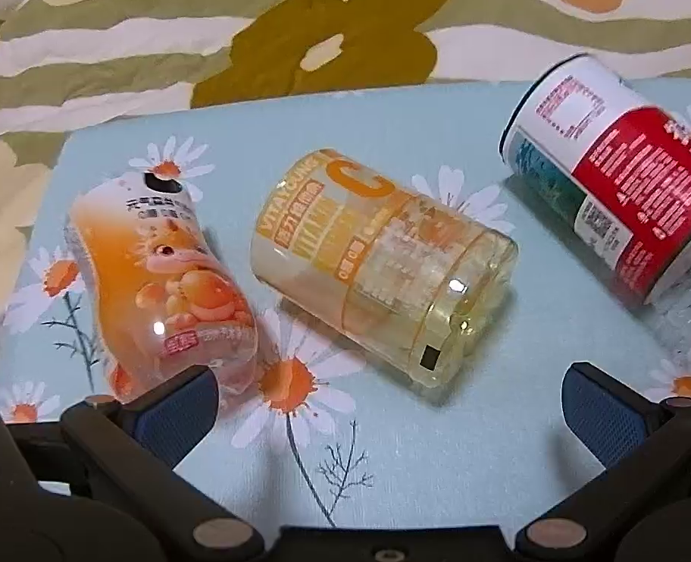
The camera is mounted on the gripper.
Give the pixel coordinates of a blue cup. I can't see the blue cup here.
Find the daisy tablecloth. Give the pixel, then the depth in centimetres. (478, 445), 20 cm
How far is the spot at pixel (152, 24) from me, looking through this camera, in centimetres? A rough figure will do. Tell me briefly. Around 63 cm.
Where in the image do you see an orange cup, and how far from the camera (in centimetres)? (160, 278), 18 cm
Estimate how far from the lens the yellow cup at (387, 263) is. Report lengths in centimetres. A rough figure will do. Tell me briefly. It's roughly 17 cm from the lens.
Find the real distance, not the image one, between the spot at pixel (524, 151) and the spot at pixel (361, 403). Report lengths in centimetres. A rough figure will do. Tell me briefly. My estimate is 12 cm.
